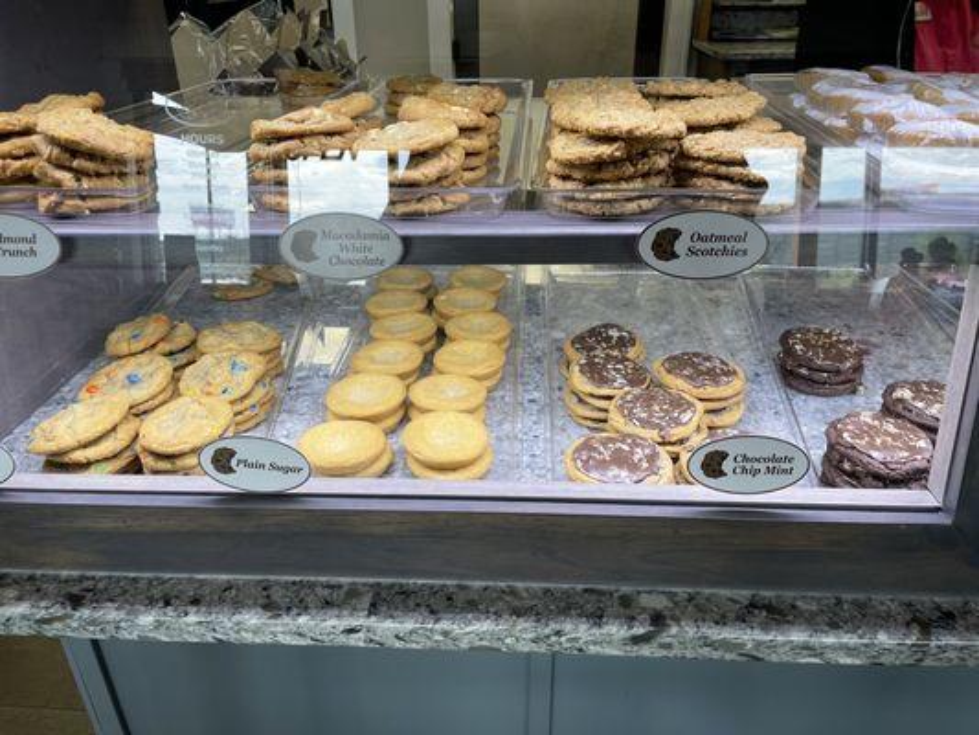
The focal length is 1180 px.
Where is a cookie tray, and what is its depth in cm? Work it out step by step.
Location: (667, 199)
Edge pixels: (531, 180), (814, 203)
Size in the image = √((814 - 531)² + (203 - 180)²) = 284 px
True size ≈ 18.9 cm
Depth = focal length × true size / size in the image = 1180 × 18.9 / 284 = 78.5 cm
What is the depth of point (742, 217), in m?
0.769
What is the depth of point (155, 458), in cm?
100.6
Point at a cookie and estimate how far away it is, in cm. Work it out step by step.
Location: (96, 135)
Edge pixels: (37, 120), (153, 149)
Size in the image = √((153 - 37)² + (149 - 120)²) = 120 px
True size ≈ 8.4 cm
Depth = focal length × true size / size in the image = 1180 × 8.4 / 120 = 82.6 cm
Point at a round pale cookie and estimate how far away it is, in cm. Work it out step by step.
Location: (618, 460)
Edge pixels: (564, 456), (671, 465)
Size in the image = √((671 - 564)² + (465 - 456)²) = 107 px
True size ≈ 8.9 cm
Depth = focal length × true size / size in the image = 1180 × 8.9 / 107 = 98.1 cm
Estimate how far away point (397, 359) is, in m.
1.169
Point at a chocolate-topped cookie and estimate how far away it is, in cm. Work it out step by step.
Location: (880, 445)
Edge pixels: (827, 429), (930, 460)
Size in the image = √((930 - 827)² + (460 - 429)²) = 108 px
True size ≈ 9.0 cm
Depth = focal length × true size / size in the image = 1180 × 9.0 / 108 = 98.3 cm
